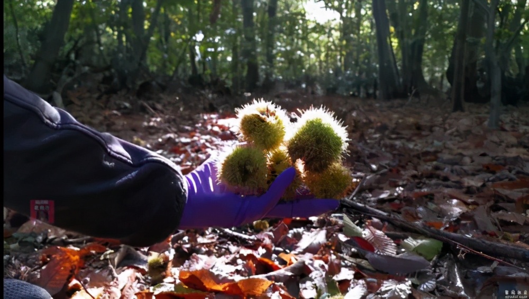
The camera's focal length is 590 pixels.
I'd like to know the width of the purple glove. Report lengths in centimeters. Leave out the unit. 9.5
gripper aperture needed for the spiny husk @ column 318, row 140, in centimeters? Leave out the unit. 7.4
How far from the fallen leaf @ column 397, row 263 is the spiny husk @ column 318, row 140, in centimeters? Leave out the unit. 17.2
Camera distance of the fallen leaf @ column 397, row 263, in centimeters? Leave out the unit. 68.7
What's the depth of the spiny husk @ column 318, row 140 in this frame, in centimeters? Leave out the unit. 67.6
